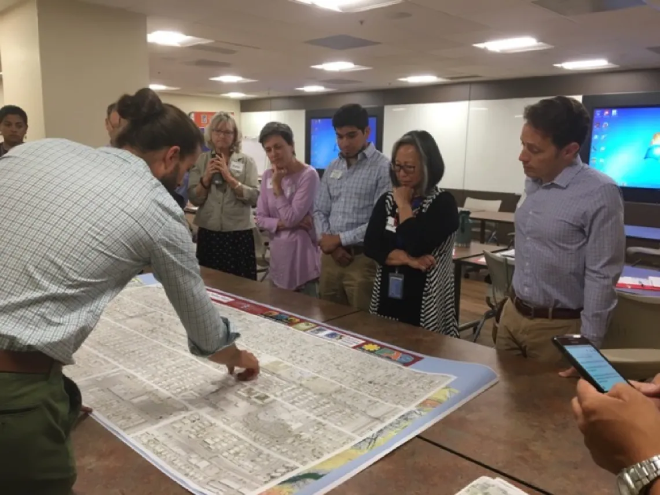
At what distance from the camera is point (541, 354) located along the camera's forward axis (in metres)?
1.93

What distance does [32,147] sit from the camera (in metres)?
1.05

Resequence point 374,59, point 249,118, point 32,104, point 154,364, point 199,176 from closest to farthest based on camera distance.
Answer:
point 154,364 < point 199,176 < point 32,104 < point 374,59 < point 249,118

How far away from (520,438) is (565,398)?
0.85 feet

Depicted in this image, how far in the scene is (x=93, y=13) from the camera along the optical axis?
13.2ft

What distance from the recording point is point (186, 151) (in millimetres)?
1251

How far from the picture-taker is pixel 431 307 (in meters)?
2.09

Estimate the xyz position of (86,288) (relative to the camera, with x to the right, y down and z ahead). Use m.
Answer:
(-0.44, 0.07, 0.97)

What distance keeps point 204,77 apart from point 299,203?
597 cm

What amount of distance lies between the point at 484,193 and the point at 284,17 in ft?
16.7

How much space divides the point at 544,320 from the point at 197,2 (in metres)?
3.31

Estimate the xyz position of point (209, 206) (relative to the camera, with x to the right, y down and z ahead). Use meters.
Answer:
(-0.72, -0.24, 3.18)

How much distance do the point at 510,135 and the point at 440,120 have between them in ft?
4.18

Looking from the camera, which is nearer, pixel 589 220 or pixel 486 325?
pixel 589 220

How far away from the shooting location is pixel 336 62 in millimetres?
6387

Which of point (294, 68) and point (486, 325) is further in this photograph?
point (294, 68)

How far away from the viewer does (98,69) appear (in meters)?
4.10

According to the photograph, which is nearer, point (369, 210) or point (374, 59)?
point (369, 210)

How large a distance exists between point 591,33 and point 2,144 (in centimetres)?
475

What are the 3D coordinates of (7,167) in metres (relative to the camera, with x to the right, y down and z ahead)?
(-0.61, -0.15, 1.00)

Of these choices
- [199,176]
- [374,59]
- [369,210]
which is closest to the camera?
[369,210]

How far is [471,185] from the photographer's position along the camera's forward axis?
855cm

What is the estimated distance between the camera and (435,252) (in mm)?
2105
